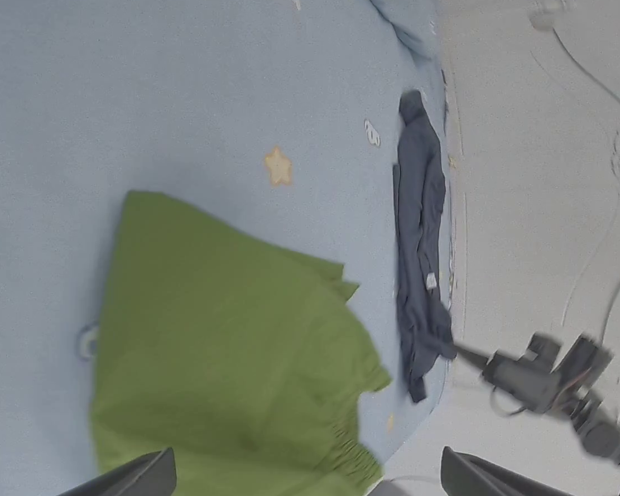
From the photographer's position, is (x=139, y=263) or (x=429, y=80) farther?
(x=429, y=80)

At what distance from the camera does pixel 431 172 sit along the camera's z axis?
63.0cm

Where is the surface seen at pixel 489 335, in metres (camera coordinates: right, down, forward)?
(0.536, 0.238, 0.749)

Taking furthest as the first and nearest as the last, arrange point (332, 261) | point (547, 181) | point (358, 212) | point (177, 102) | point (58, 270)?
point (547, 181) → point (358, 212) → point (332, 261) → point (177, 102) → point (58, 270)

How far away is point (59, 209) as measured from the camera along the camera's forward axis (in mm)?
131

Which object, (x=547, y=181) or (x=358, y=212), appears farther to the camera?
(x=547, y=181)

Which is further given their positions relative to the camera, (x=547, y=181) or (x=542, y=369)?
(x=547, y=181)

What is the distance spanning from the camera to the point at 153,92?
7.10 inches

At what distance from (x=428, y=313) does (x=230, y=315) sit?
1.718 ft

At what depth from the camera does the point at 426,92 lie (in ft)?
2.44

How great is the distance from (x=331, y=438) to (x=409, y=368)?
0.29 meters

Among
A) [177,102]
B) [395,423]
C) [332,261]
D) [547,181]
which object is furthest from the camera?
[547,181]

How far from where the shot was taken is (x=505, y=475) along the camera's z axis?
54 mm

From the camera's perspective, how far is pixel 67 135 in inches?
5.34

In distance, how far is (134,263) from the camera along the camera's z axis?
14.9 cm

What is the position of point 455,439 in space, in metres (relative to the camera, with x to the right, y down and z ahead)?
(0.466, 0.578, 0.717)

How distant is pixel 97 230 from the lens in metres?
0.15

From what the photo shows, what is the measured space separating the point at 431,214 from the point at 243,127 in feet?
1.64

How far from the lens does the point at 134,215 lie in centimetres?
15.5

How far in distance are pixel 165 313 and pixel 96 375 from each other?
0.169ft

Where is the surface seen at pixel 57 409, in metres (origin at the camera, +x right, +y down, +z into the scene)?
(-0.140, 0.080, 0.109)

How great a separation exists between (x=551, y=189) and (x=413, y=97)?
1.615 feet

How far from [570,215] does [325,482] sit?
91.8 cm
